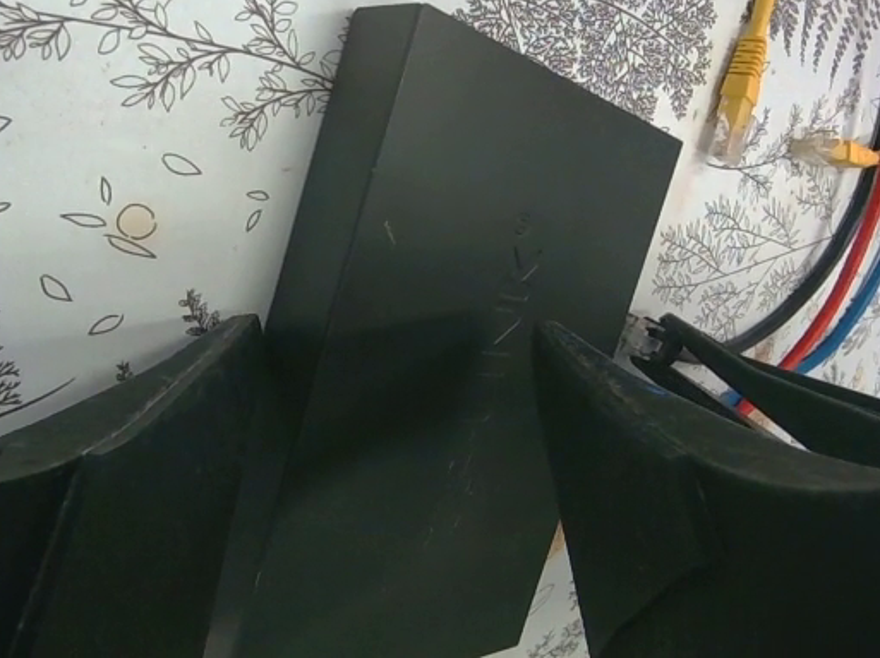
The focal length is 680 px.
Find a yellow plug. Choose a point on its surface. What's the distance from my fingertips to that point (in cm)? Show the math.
Where the fingertips would meet: pixel (393, 334), depth ≈ 14.9 cm
Yellow plug: pixel (740, 91), depth ≈ 23.0 cm
Forward = object depth − fingertip depth = 23.0 − 14.9 = 8.1 cm
Right of the fingertips ≈ 11.9 cm
Down from the fingertips ≈ -7.4 cm
Total distance = √(forward² + right² + down²) = √(8.1² + 11.9² + (-7.4)²) = 16.2 cm
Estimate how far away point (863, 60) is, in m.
0.300
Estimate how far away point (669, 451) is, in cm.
7.7
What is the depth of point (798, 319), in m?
0.329
